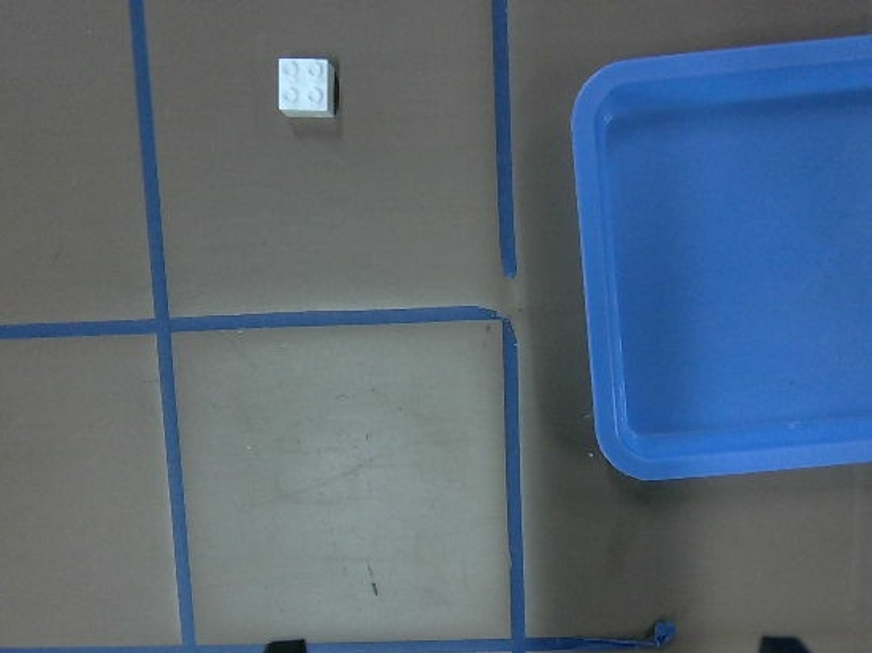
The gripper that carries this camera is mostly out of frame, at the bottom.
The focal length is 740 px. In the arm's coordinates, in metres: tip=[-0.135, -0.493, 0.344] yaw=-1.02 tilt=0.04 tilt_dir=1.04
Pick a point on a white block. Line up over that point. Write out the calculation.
White block: at (305, 78)
Going straight down, the gripper lands at: (512, 427)
Gap right in the picture: about -0.130 m
Gap up in the picture: about 0.232 m
Picture right, in the arm's axes = (cos(yaw), sin(yaw)) = (cos(-1.02), sin(-1.02)) = (0.523, -0.852)
Picture up, in the arm's axes = (-sin(yaw), cos(yaw)) = (0.852, 0.523)
Move = gap right * picture right + gap up * picture up = -0.130 * (0.523, -0.852) + 0.232 * (0.852, 0.523) = (0.130, 0.232) m
Target = tip + move = (-0.135, -0.493) + (0.130, 0.232) = (-0.005, -0.261) m
Distance to move = sqrt(0.130^2 + 0.232^2) = 0.266 m
Lined up before moving (within 0.02 m)? 0.266 >= 0.02, so no
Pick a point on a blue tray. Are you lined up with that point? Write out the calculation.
Blue tray: at (780, 197)
Going straight down, the gripper lands at: (512, 427)
Gap right in the picture: about 0.181 m
Gap up in the picture: about 0.153 m
Picture right, in the arm's axes = (cos(yaw), sin(yaw)) = (cos(-1.02), sin(-1.02)) = (0.523, -0.852)
Picture up, in the arm's axes = (-sin(yaw), cos(yaw)) = (0.852, 0.523)
Move = gap right * picture right + gap up * picture up = 0.181 * (0.523, -0.852) + 0.153 * (0.852, 0.523) = (0.225, -0.074) m
Target = tip + move = (-0.135, -0.493) + (0.225, -0.074) = (0.090, -0.567) m
Distance to move = sqrt(0.225^2 + (-0.074)^2) = 0.237 m
Lined up (within 0.02 m)? 0.237 >= 0.02, so no
